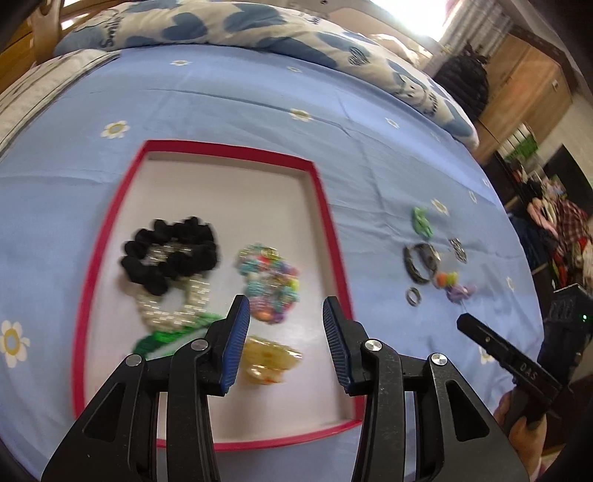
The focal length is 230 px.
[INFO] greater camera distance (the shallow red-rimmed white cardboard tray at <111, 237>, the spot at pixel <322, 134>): The spot at pixel <322, 134>
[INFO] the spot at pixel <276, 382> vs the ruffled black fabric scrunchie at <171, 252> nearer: The spot at pixel <276, 382>
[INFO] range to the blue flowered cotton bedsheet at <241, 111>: 13.0 inches
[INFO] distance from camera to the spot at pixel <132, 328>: 5.5 inches
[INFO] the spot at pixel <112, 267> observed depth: 6.2 inches
